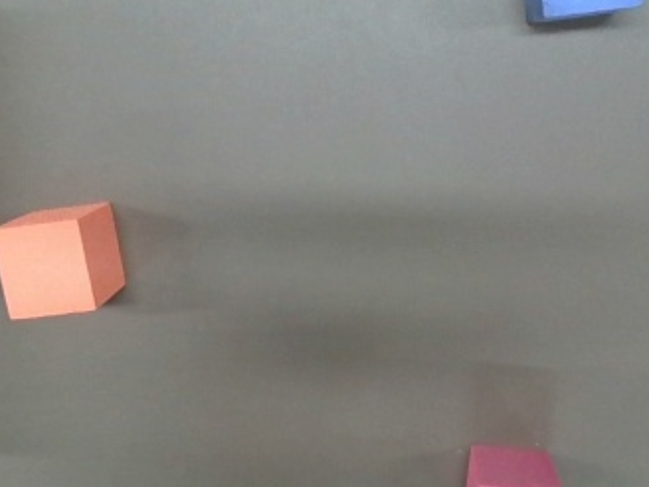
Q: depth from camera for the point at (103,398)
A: 595 millimeters
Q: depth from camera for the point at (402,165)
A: 531 millimeters
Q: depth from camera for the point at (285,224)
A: 549 millimeters
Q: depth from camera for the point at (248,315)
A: 569 millimeters
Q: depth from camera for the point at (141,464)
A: 606 millimeters
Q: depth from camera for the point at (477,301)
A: 550 millimeters
